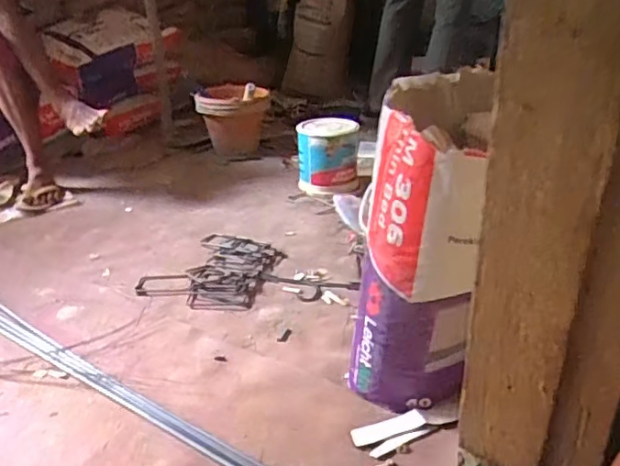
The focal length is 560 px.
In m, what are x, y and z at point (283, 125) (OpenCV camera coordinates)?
(-0.120, -0.497, 2.563)

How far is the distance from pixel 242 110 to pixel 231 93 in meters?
0.190

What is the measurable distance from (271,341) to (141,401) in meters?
0.260

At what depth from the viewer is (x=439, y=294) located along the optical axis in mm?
719

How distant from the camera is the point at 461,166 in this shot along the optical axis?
0.617 m

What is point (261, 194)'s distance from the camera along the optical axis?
1.772 metres

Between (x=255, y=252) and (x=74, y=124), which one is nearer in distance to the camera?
(x=255, y=252)

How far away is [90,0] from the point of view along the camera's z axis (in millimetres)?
2307

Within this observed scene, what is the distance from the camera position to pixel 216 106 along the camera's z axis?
6.665 feet

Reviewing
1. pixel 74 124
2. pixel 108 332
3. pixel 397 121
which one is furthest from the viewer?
pixel 74 124

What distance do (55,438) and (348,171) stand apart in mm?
1182

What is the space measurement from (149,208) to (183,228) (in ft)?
0.569

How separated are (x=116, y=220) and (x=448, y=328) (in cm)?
107.3

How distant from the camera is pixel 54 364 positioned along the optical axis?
0.968 metres

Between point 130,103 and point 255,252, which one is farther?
point 130,103

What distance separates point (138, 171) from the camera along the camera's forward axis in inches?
82.78

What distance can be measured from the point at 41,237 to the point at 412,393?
43.31 inches

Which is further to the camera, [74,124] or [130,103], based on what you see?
[130,103]

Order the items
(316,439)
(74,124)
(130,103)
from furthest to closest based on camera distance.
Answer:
1. (130,103)
2. (74,124)
3. (316,439)

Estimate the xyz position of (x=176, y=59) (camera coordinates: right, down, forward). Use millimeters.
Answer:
(-583, -759, 2428)

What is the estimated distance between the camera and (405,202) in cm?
67.7

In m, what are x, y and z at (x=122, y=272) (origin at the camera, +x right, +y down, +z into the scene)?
(-0.428, 0.091, 1.269)

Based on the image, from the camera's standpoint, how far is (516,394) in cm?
48.4
